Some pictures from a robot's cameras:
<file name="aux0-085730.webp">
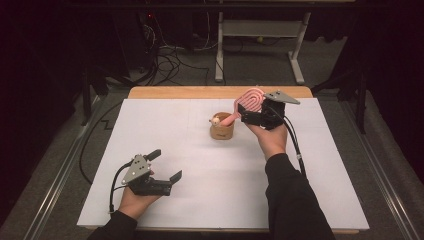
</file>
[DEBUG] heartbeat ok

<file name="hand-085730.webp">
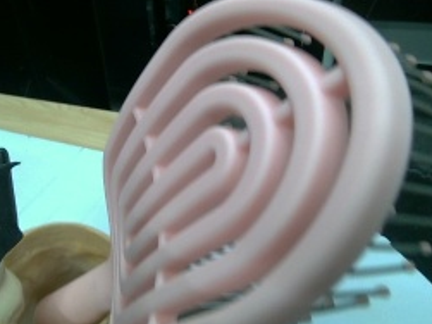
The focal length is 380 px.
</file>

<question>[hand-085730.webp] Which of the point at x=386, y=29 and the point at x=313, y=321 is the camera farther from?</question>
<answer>point at x=386, y=29</answer>
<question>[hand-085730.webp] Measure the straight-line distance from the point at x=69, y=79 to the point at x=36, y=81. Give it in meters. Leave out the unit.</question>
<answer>0.13</answer>
